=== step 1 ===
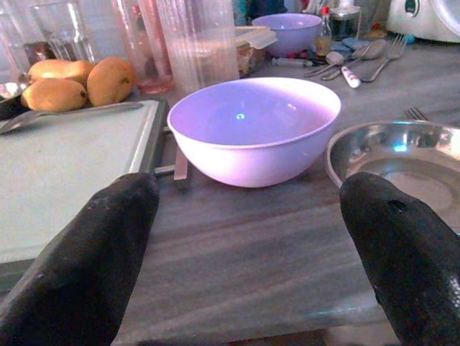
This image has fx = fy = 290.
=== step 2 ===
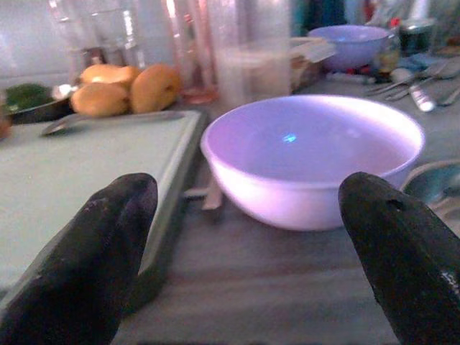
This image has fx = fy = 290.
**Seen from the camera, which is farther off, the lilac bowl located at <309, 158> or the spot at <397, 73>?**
spot at <397, 73>

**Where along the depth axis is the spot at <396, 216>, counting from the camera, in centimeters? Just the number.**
6.9

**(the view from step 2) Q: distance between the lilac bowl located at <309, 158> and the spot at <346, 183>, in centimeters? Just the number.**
14.8

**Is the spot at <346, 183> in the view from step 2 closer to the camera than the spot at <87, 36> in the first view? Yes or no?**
yes

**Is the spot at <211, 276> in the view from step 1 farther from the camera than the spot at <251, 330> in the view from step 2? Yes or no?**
yes

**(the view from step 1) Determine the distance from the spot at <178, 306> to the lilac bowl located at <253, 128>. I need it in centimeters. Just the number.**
17.9

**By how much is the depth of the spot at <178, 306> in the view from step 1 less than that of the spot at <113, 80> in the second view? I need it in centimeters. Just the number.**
29.0

